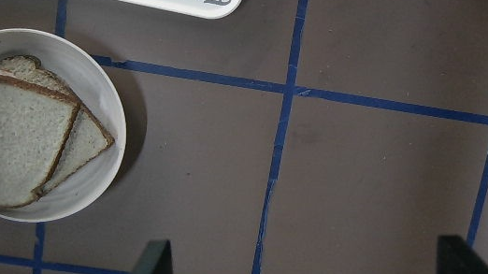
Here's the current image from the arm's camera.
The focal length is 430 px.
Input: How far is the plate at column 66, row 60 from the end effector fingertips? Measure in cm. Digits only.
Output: 36.9
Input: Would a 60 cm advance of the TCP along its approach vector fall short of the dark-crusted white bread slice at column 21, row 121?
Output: no
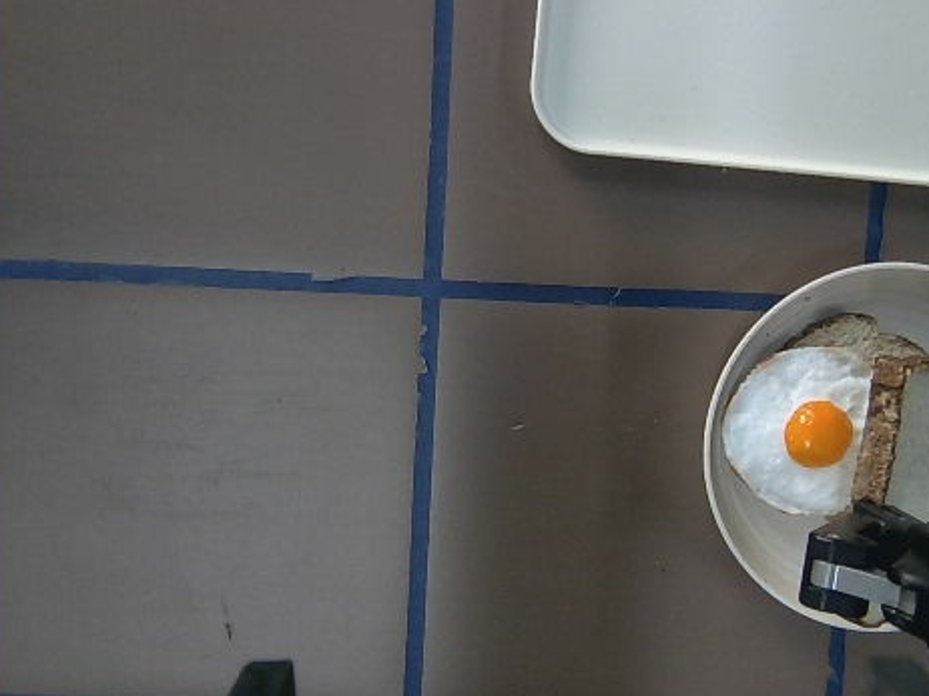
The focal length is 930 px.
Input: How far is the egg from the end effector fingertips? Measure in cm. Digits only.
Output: 35.6
